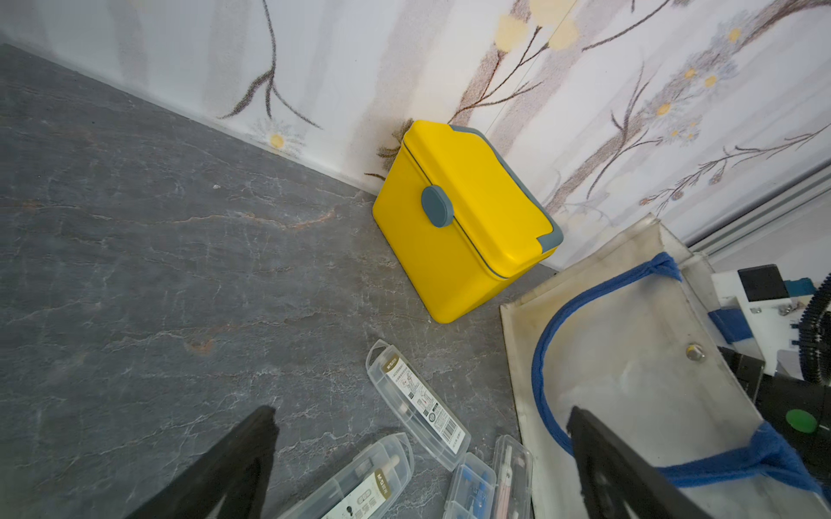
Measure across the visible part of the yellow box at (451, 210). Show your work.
Actual size: about 19.1 cm
Edge pixels: (394, 252), (510, 168)
Size in the image = sqrt((510 - 394)^2 + (252 - 168)^2) = 143 px
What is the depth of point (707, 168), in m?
0.534
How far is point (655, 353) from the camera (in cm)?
24.4
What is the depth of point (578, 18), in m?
0.364
